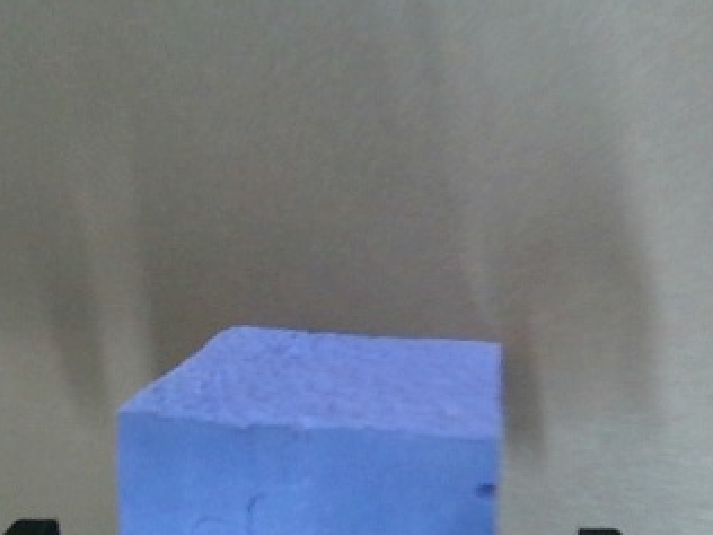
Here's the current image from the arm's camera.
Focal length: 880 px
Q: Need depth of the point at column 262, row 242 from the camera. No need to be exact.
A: 190 mm.
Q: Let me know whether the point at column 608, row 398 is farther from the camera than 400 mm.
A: No.
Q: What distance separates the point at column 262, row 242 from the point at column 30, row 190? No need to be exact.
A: 54 mm.
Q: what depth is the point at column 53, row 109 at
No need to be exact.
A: 193 mm.
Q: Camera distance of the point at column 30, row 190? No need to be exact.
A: 196 mm.
